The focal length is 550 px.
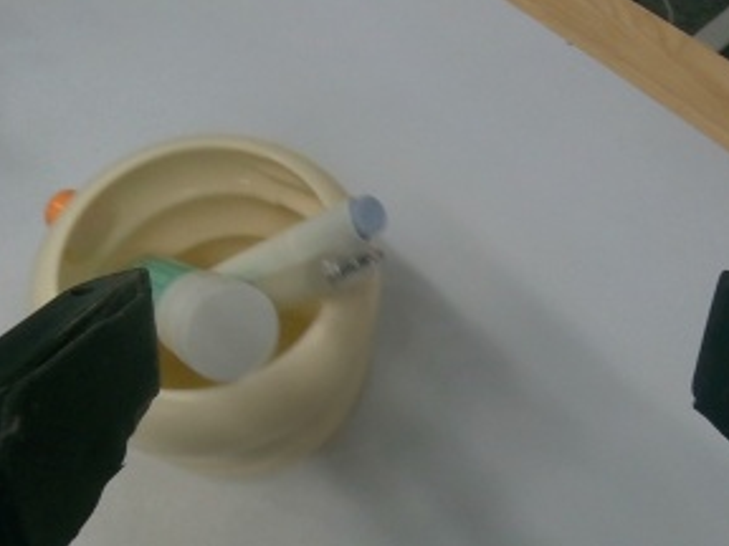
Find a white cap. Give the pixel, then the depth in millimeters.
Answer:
[213, 324], 137 millimeters

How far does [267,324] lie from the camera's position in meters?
0.144

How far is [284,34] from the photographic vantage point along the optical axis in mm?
331

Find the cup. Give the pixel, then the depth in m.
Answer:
(264, 405), 0.144 m

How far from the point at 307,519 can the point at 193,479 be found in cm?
4.8

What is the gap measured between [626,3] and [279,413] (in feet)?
1.297

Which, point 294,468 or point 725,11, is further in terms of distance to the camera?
point 725,11

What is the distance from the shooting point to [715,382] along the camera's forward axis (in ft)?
0.273

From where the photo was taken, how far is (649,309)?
26.3 centimetres

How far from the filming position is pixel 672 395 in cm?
24.5

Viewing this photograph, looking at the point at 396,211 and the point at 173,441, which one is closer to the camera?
the point at 173,441

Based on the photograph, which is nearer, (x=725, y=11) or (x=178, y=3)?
(x=178, y=3)

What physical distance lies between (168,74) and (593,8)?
294mm

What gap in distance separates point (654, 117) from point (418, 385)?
0.215 m

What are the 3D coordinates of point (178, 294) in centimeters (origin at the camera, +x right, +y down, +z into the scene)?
(-4.6, 0.5, 13.7)

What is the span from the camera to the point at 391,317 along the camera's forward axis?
0.256 m

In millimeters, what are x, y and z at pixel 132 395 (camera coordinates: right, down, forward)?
(-34, 18, 80)

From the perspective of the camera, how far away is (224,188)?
0.194 m

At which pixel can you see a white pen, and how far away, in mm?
[302, 246], 149 mm

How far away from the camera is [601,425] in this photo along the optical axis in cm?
23.8
